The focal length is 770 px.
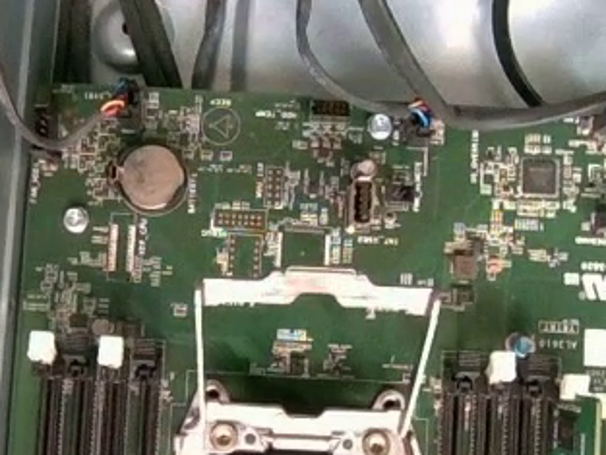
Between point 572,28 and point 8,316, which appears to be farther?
point 572,28

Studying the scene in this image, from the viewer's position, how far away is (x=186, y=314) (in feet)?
0.782

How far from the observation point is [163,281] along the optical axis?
0.240m

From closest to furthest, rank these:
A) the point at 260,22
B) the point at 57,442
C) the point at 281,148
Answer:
1. the point at 57,442
2. the point at 281,148
3. the point at 260,22

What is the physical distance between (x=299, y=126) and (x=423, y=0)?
0.065 m

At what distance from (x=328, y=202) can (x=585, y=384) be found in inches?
3.69

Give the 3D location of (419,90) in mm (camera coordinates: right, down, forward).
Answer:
(32, -38, 216)

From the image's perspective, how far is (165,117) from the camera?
0.811 feet

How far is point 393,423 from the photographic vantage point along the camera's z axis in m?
0.225

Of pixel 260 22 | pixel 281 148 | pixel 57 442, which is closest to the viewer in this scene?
pixel 57 442

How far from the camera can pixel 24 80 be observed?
0.783 feet

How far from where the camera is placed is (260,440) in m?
0.230

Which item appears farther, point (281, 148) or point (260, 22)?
point (260, 22)

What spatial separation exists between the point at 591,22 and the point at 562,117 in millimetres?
48

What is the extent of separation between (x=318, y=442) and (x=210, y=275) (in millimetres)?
62

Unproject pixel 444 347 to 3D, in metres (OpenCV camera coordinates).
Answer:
(0.044, 0.038, 0.241)

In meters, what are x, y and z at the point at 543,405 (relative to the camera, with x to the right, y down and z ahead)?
(0.073, 0.055, 0.235)

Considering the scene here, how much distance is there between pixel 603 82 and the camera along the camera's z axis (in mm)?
270

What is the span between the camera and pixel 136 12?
260 mm

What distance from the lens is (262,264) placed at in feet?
0.794

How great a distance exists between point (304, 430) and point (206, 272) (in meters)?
0.058

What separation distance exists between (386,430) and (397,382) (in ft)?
0.054
